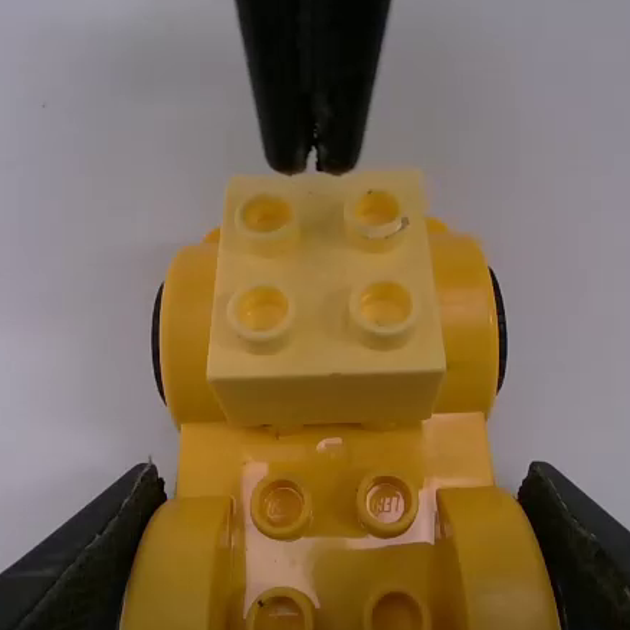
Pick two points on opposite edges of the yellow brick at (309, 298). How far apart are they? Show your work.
Real size ≈ 3.0 cm
Endpoints: (214, 301), (434, 296)
Apparent size = √((434 − 214)² + (301 − 296)²) = 220 px
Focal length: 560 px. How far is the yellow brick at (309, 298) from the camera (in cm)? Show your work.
Depth = focal length × real size / apparent size = 560 × 3.0 / 220 = 7.6 cm
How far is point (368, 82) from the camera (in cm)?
5.7
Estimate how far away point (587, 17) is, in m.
0.170
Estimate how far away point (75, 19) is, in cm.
17.3
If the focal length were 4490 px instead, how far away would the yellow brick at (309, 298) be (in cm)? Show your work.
Depth = focal length × real size / apparent size = 4490 × 3.0 / 220 = 61.2 cm
